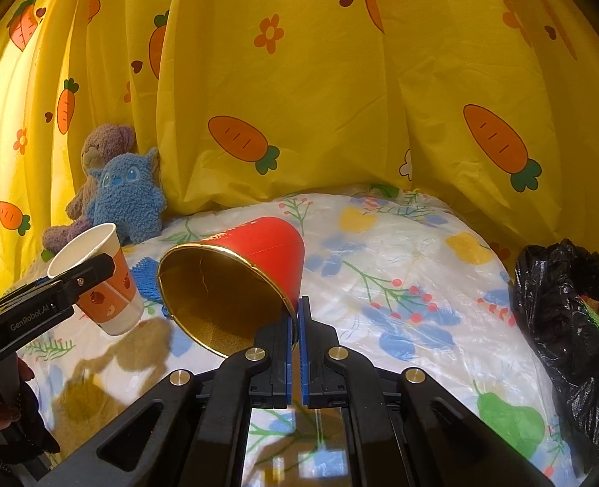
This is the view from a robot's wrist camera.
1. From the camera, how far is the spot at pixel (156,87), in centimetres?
38.5 cm
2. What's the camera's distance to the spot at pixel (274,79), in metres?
0.372 m
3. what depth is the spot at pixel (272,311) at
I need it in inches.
5.9 in
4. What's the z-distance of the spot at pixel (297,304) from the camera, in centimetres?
11.3 cm
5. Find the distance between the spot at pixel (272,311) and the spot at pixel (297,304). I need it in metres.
0.044 m
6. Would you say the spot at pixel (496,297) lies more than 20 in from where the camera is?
No
